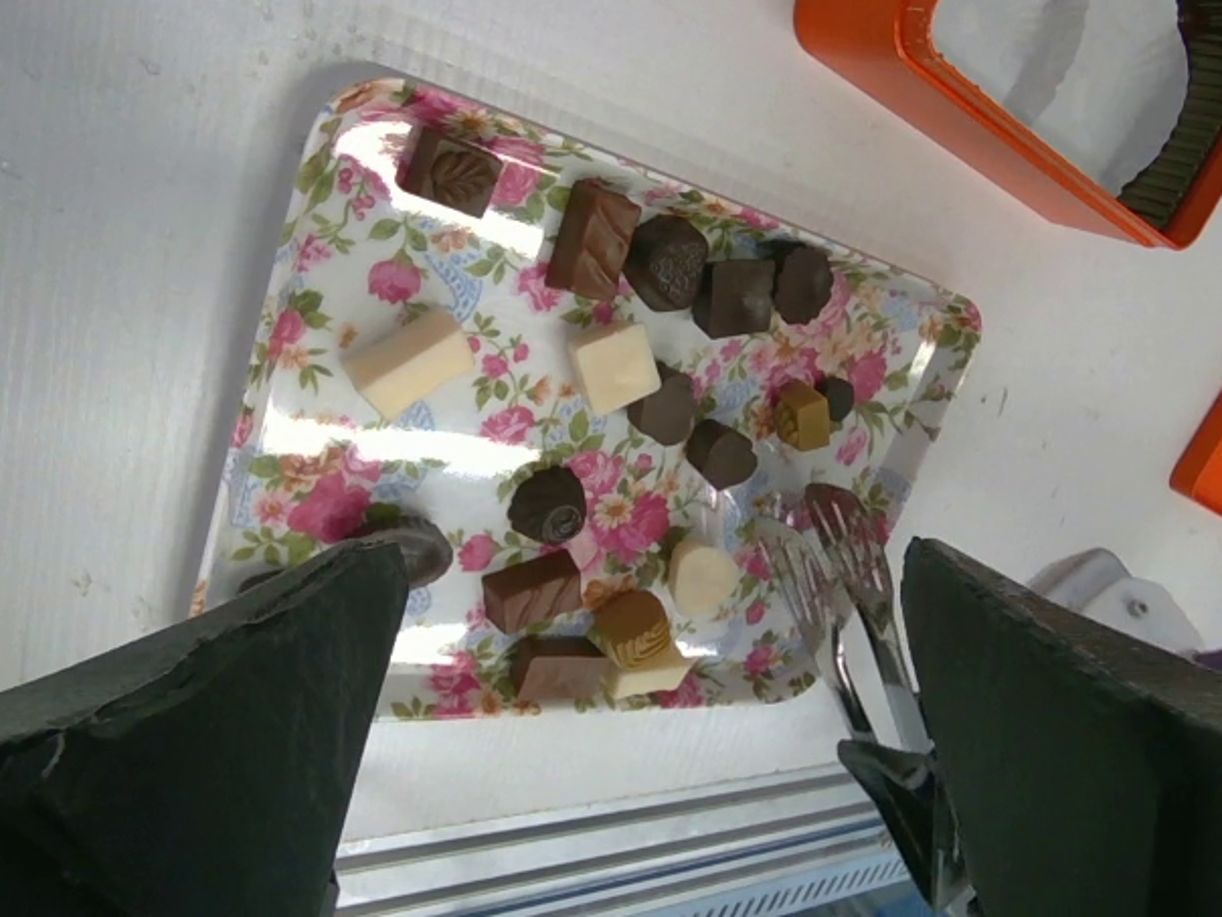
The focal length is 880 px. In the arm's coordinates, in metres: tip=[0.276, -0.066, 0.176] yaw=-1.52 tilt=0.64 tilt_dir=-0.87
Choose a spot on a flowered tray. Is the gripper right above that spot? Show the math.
Flowered tray: at (387, 258)
Where the gripper would land: (386, 284)
Gap right in the image ≈ 0.001 m
Gap up in the image ≈ 0.008 m
Image right, in the arm's axes = (cos(yaw), sin(yaw)) = (cos(-1.52), sin(-1.52)) = (0.051, -0.999)
Image up, in the arm's axes = (-sin(yaw), cos(yaw)) = (0.999, 0.051)
Move = gap right · image right + gap up · image up = 0.001 · (0.051, -0.999) + 0.008 · (0.999, 0.051) = (0.008, -0.001) m
Goal = tip + move = (0.276, -0.066) + (0.008, -0.001) = (0.284, -0.067) m
Distance to move = √(0.008² + (-0.001)²) = 0.008 m
Lined up (within 0.02 m)? 0.008 < 0.02, so yes
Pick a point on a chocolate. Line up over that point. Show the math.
Chocolate: at (595, 227)
Where the gripper would land: (386, 284)
Gap right in the image ≈ 0.065 m
Gap up in the image ≈ 0.012 m
Image right, in the arm's axes = (cos(yaw), sin(yaw)) = (cos(-1.52), sin(-1.52)) = (0.051, -0.999)
Image up, in the arm's axes = (-sin(yaw), cos(yaw)) = (0.999, 0.051)
Move = gap right · image right + gap up · image up = 0.065 · (0.051, -0.999) + 0.012 · (0.999, 0.051) = (0.015, -0.064) m
Goal = tip + move = (0.276, -0.066) + (0.015, -0.064) = (0.291, -0.130) m
Distance to move = √(0.015² + (-0.064)²) = 0.066 m
Lined up to begin with (within 0.02 m)? 0.066 ≥ 0.02, so no
